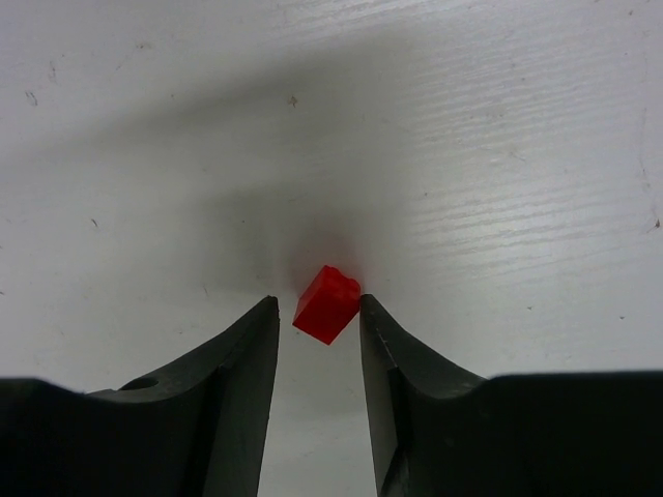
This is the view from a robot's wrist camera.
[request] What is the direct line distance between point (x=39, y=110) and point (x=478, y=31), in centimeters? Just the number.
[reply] 13.9
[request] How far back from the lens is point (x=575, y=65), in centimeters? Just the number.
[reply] 11.5
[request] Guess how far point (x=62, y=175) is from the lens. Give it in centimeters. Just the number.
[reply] 14.2
